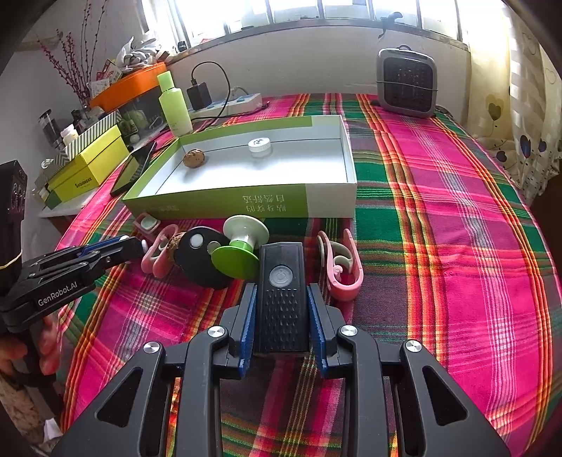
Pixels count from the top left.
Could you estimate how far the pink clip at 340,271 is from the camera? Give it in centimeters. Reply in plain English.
From the viewpoint of this photo, the pink clip at 340,271 is 12.5 centimeters away.
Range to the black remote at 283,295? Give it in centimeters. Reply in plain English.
Measured from the camera, the black remote at 283,295 is 10.9 centimeters away.
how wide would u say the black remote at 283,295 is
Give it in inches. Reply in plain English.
The physical width of the black remote at 283,295 comes out to 1.1 inches.
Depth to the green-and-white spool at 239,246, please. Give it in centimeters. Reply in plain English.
From the lens, the green-and-white spool at 239,246 is about 13.6 centimeters away.
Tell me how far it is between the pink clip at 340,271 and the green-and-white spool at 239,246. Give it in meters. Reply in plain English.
The distance of the pink clip at 340,271 from the green-and-white spool at 239,246 is about 0.065 meters.
